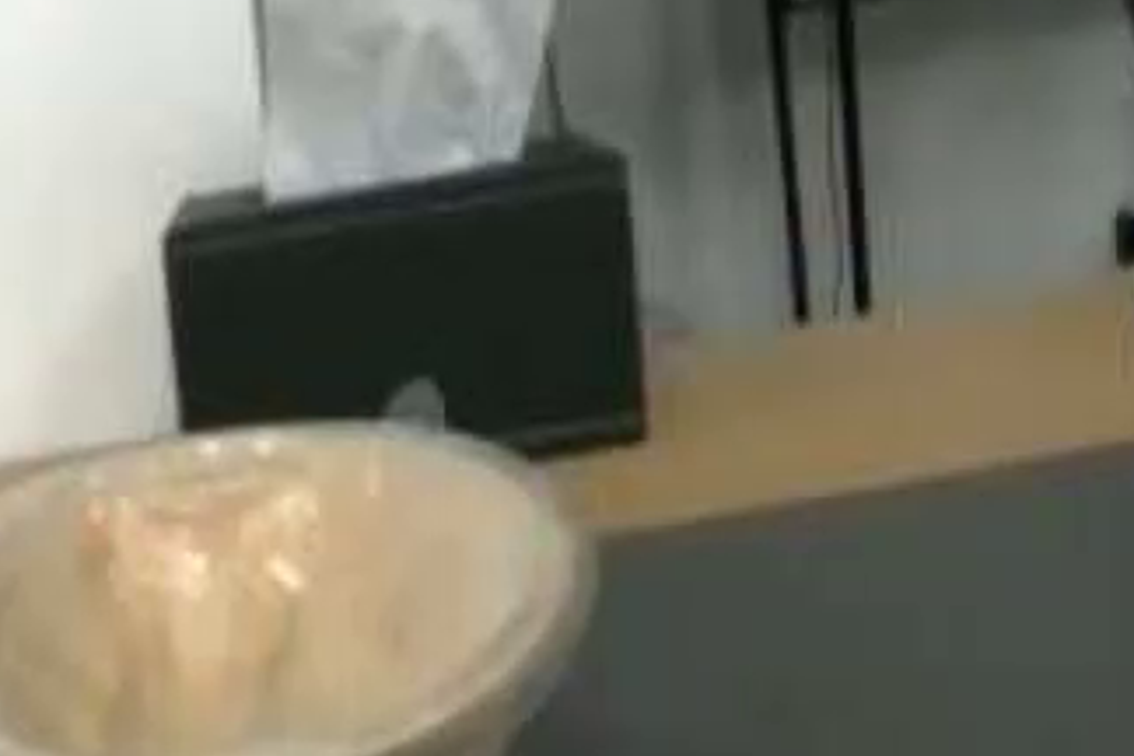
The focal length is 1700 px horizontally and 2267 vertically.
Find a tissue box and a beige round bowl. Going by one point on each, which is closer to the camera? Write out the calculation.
Tissue box: at (470, 302), depth ~ 72.2 cm
Beige round bowl: at (239, 670), depth ~ 45.1 cm
Compare the depths: 45.1 < 72.2
Closer to the camera: beige round bowl
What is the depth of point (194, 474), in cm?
48.2
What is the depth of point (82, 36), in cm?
88.2
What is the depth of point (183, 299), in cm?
71.6
